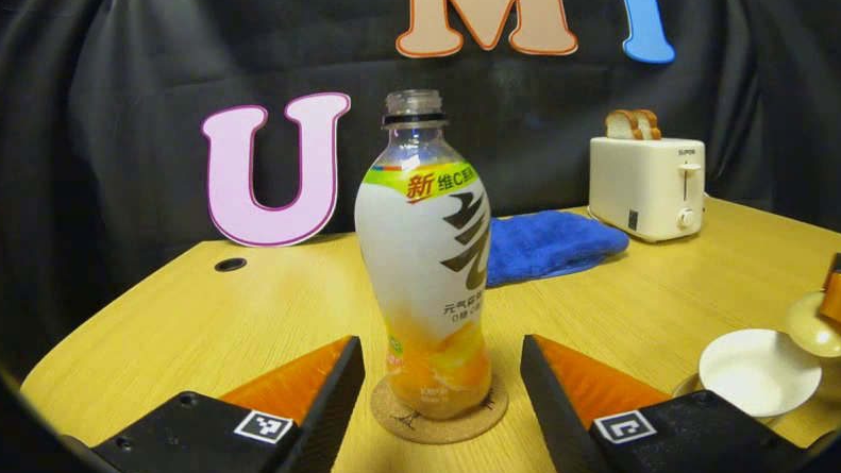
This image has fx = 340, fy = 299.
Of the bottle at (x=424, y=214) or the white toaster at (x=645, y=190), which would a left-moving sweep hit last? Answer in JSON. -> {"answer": "the bottle"}
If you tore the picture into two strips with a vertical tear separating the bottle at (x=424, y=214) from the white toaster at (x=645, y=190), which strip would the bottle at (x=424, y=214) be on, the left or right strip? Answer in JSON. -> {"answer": "left"}
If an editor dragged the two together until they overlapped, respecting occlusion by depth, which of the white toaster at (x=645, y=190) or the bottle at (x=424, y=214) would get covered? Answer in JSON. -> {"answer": "the white toaster"}
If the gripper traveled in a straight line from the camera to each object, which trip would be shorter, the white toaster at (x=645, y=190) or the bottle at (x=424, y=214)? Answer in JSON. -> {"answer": "the bottle"}
